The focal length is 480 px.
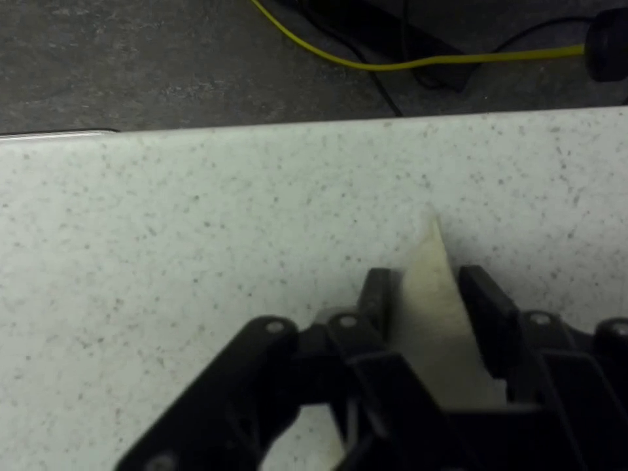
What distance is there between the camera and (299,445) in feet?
0.34

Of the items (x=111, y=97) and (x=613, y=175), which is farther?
(x=111, y=97)

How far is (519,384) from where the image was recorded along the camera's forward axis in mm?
94

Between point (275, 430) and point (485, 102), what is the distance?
1.04 m

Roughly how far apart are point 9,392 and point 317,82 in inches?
38.01

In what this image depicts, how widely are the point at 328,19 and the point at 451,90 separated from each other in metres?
0.29

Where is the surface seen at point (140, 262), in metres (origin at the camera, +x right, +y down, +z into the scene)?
(-0.060, 0.009, 0.170)

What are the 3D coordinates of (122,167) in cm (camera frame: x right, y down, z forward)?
(-6.5, -2.3, 16.6)

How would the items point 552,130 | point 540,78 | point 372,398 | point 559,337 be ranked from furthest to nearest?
point 540,78 → point 552,130 → point 559,337 → point 372,398

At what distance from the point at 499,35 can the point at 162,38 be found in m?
0.73

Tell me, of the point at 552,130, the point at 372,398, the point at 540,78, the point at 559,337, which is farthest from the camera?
the point at 540,78

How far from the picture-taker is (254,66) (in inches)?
41.50

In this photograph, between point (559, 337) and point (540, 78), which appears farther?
point (540, 78)

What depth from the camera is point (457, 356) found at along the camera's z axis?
14.0cm

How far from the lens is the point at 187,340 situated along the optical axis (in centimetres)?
17.3

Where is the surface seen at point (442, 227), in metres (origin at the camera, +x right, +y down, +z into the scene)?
(0.045, -0.003, 0.168)

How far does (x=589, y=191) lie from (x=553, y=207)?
0.01 meters

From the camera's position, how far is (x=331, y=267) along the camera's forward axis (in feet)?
0.56

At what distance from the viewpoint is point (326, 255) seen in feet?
0.55

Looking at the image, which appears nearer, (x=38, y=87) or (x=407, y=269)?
(x=407, y=269)

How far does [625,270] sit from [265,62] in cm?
98.9

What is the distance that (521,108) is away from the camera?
101.2 centimetres

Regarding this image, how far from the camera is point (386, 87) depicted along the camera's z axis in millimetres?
1011
